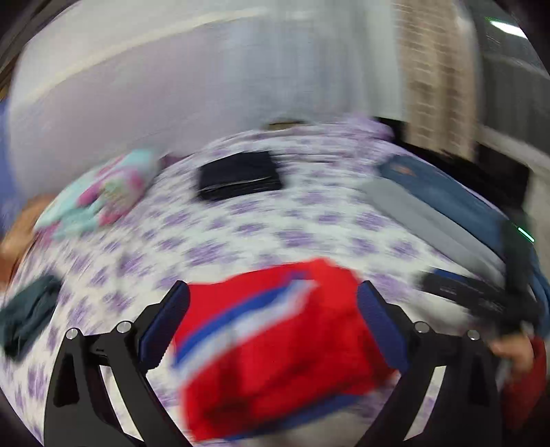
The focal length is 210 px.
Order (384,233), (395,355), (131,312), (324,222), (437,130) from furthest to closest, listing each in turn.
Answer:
(437,130)
(324,222)
(384,233)
(131,312)
(395,355)

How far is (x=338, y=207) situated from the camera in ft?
1.44

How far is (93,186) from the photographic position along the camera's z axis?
0.41m

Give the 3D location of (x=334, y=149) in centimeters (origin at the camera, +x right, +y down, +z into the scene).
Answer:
(23.5, -28.8, 73.9)

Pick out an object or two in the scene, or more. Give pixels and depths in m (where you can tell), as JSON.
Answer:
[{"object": "folded dark garment", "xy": [240, 175], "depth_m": 0.568}, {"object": "red pants", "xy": [275, 347]}]

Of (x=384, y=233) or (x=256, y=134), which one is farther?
(x=256, y=134)

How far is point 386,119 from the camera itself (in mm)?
860

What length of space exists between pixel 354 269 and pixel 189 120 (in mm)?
811

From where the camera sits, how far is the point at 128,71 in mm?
532

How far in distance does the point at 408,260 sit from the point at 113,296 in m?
0.47

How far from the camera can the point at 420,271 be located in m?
0.25

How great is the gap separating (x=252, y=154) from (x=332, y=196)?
30.4 cm

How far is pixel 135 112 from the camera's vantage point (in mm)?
641

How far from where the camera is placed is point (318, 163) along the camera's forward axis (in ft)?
2.24

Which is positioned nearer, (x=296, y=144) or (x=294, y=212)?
(x=294, y=212)

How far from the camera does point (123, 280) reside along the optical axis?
0.956ft

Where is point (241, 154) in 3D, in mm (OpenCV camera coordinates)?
(-100, -228, 646)

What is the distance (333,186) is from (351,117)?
53.6 centimetres
